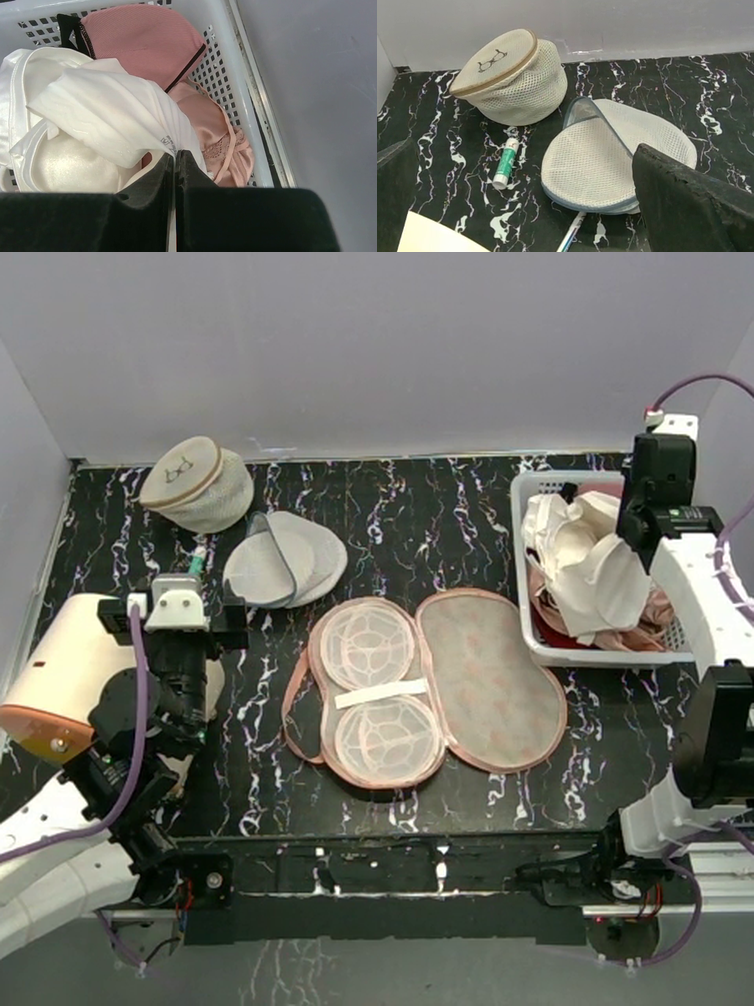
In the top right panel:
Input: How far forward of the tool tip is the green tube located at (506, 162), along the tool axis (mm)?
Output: about 189mm
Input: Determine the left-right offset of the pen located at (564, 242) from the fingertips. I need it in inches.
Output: right 1.8in
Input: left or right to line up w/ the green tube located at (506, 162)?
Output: left
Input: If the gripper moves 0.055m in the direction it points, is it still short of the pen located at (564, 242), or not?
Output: yes
